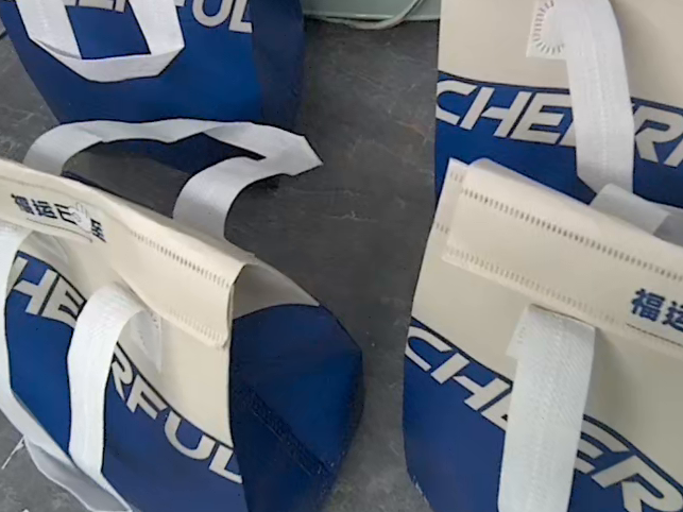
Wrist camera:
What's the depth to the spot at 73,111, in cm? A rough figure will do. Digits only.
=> 56
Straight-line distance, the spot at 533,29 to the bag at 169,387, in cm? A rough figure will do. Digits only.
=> 23
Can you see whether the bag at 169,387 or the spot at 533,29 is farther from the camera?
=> spot at 533,29
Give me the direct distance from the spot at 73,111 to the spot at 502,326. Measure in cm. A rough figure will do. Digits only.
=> 40
